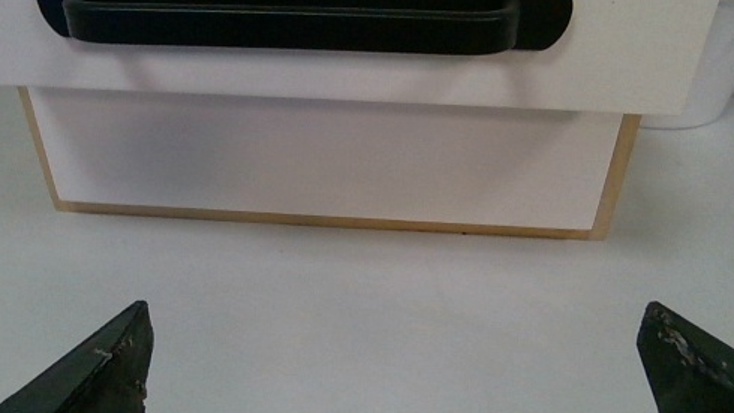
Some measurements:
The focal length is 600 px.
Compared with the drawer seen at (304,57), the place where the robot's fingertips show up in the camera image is lower.
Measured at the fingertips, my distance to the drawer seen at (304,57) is 167 millimetres.
